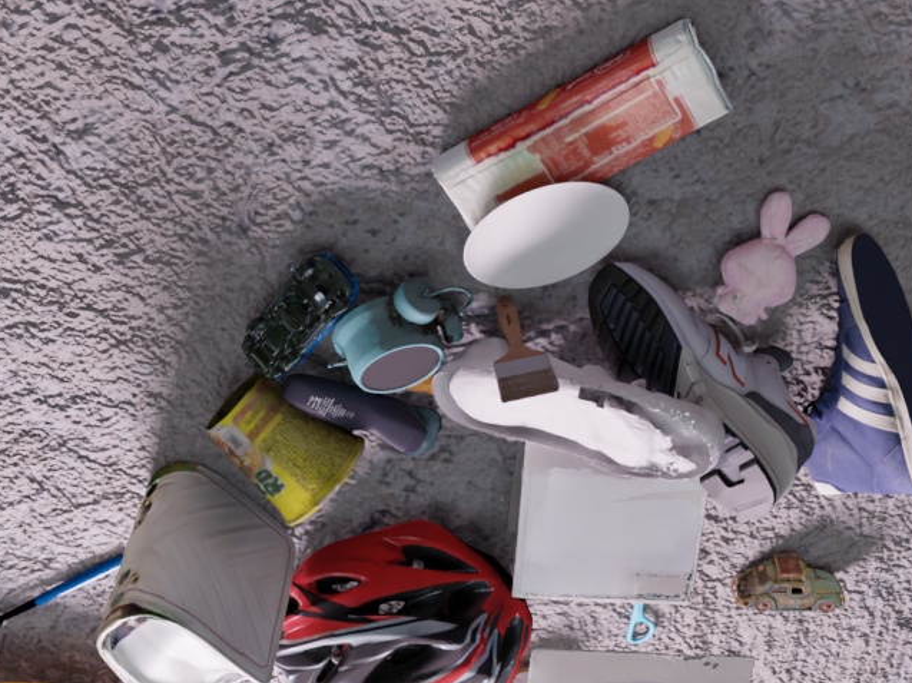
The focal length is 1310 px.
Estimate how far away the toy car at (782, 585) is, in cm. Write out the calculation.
Edges: (732, 585), (842, 586)
Physical span parallel to the image plane ≈ 10.6 cm
Apparent span = √((842 − 732)² + (586 − 585)²) = 110 px
Distance from the camera = focal length × physical span / apparent span = 1310 × 10.6 / 110 = 126.2 cm
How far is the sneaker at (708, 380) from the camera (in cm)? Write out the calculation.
Edges: (609, 262), (781, 496)
Physical span parallel to the image plane ≈ 24.1 cm
Apparent span = √((781 − 609)² + (496 − 262)²) = 290 px
Distance from the camera = focal length × physical span / apparent span = 1310 × 24.1 / 290 = 108.9 cm
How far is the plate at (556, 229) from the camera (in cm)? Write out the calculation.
Edges: (464, 266), (627, 202)
Physical span parallel to the image plane ≈ 13.7 cm
Apparent span = √((627 − 464)² + (266 − 202)²) = 175 px
Distance from the camera = focal length × physical span / apparent span = 1310 × 13.7 / 175 = 102.6 cm
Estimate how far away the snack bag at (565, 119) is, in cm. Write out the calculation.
Edges: (451, 201), (713, 62)
Physical span parallel to the image plane ≈ 22.5 cm
Apparent span = √((713 − 451)² + (201 − 62)²) = 297 px
Distance from the camera = focal length × physical span / apparent span = 1310 × 22.5 / 297 = 99.2 cm
